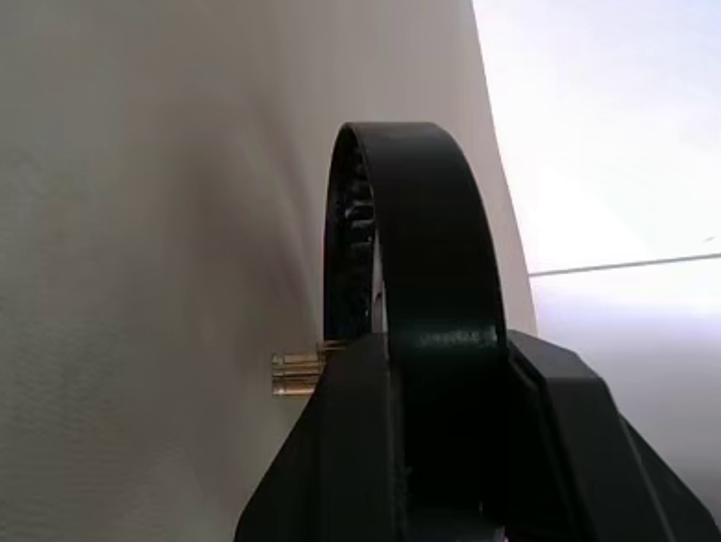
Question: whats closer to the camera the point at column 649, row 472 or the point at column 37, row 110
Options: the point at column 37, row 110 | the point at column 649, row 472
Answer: the point at column 649, row 472

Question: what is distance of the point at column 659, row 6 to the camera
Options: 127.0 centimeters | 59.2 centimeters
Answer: 59.2 centimeters

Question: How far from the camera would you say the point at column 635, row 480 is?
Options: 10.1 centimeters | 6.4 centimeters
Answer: 6.4 centimeters

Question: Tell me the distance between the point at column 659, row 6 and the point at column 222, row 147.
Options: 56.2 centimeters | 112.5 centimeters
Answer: 56.2 centimeters

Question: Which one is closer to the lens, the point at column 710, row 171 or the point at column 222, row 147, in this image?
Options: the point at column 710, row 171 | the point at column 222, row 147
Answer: the point at column 222, row 147

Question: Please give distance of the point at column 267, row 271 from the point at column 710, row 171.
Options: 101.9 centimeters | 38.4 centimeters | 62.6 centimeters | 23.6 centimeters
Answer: 62.6 centimeters

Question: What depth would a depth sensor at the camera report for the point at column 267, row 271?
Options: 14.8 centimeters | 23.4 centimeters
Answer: 14.8 centimeters

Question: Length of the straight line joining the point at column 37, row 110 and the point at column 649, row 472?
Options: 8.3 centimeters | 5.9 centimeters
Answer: 8.3 centimeters

